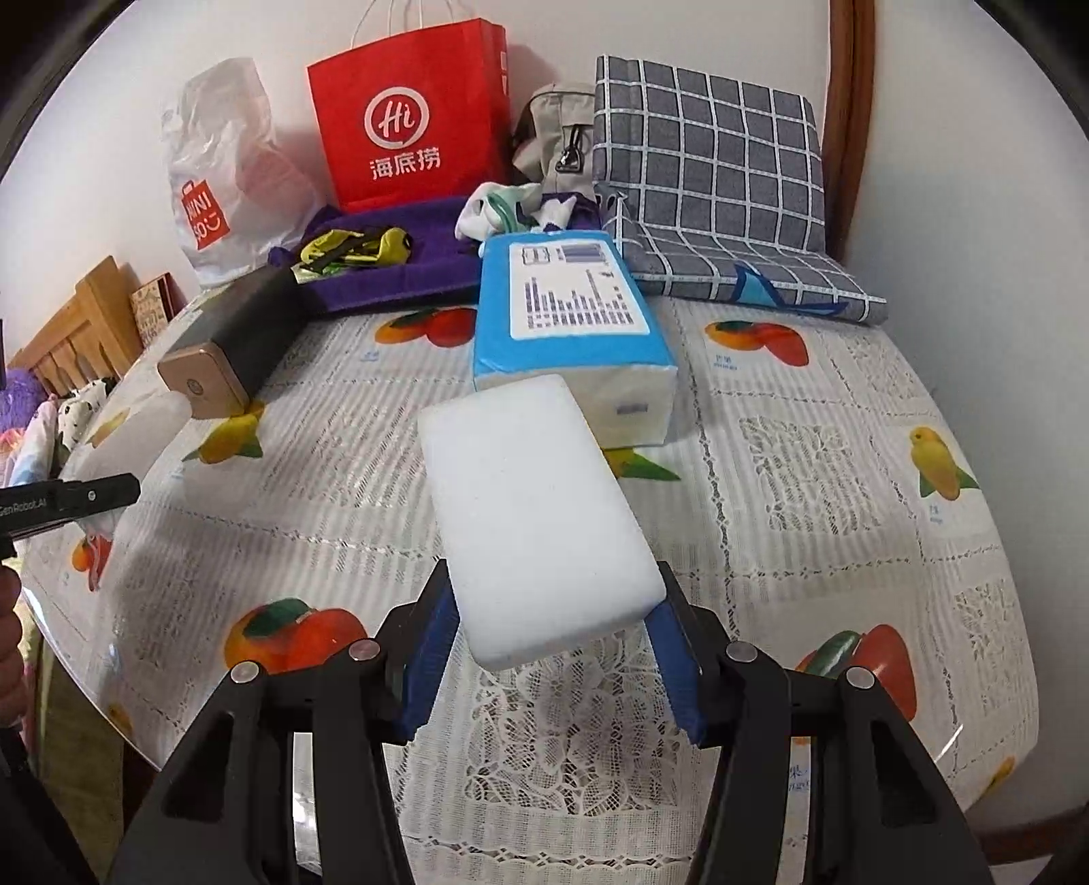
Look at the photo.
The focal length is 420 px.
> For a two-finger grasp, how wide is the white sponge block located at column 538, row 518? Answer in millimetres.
It measures about 49 millimetres.
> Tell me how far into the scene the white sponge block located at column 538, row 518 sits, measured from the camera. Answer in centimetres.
Maybe 10.4 centimetres.
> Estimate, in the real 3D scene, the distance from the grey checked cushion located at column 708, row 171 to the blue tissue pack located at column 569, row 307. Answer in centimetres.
roughly 31.2 centimetres
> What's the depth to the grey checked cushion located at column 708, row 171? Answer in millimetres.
The grey checked cushion located at column 708, row 171 sits about 338 millimetres away.
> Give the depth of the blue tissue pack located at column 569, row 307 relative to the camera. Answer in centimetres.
Roughly 19.4 centimetres from the viewpoint.
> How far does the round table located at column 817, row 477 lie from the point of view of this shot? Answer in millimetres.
It's about 195 millimetres away.
